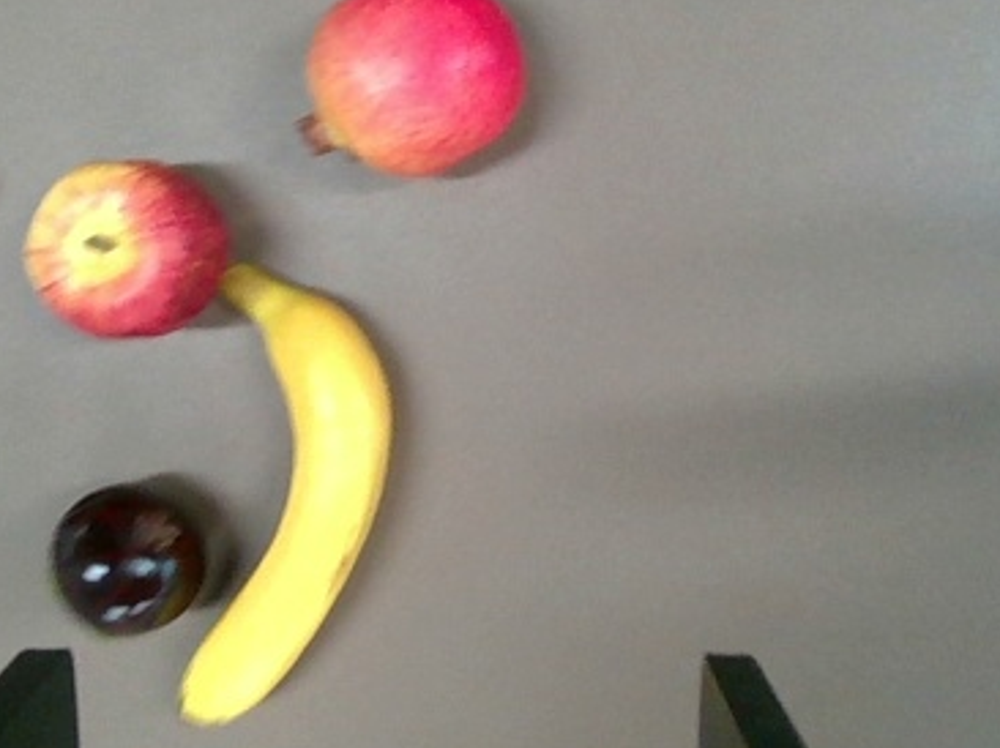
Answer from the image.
(1) How far does the camera sit from the banana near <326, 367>? Round it.
Solution: 41 cm.
(2) In this wrist-cam shot, is the small dark round fruit near <127, 555> on the left or the right side of the fingers?
Solution: Left.
(3) Is the plain pinkish-red round fruit near <419, 53> inside 40 cm of the manipulator's finger tips?
Solution: Yes.
(4) teleop check: sideways distance from claw to the banana? Round it.
Solution: Left 4 cm.
(5) What's the depth of the small dark round fruit near <127, 555> in this frame? Round it.
Solution: 41 cm.
